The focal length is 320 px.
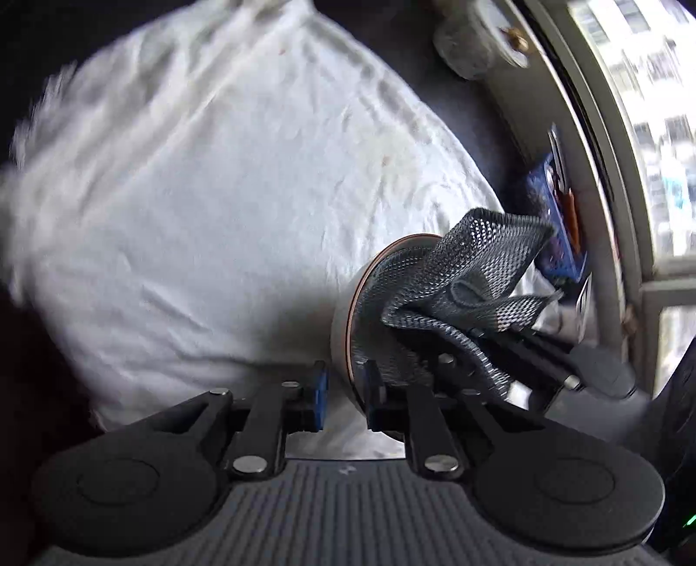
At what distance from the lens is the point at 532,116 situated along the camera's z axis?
1.168ft

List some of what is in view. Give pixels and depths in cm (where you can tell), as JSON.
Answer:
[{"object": "white cloth", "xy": [217, 196], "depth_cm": 16.9}, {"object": "window sill", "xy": [609, 174]}, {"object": "dishcloth", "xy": [470, 265], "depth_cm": 15.2}]

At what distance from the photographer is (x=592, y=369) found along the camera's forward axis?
0.141m

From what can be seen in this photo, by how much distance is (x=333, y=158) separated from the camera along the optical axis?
215 millimetres

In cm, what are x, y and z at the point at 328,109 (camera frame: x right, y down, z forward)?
(-1.3, -13.3, 21.4)

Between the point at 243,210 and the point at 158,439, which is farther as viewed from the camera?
the point at 243,210

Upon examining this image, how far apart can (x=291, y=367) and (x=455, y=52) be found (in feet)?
1.264

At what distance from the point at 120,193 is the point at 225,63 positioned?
10.6 cm

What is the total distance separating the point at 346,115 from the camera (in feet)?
0.730

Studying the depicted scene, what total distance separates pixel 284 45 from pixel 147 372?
0.241 metres

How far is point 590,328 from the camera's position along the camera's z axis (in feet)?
1.384

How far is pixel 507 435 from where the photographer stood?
64 mm

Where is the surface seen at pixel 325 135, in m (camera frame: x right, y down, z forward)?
(-0.015, -0.109, 0.212)

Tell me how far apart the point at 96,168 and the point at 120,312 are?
7.8 cm

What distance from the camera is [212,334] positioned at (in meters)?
0.164

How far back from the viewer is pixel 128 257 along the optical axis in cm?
14.0

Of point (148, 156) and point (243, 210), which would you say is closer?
point (148, 156)

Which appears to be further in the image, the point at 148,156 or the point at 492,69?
the point at 492,69
